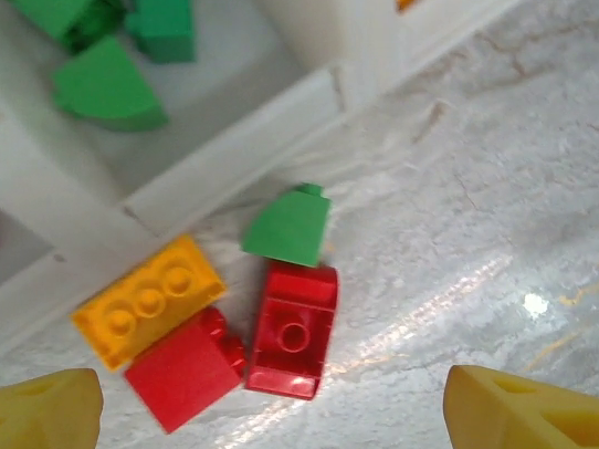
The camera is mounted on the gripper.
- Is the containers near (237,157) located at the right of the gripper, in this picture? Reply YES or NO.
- NO
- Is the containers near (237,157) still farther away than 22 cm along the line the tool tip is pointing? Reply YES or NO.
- NO
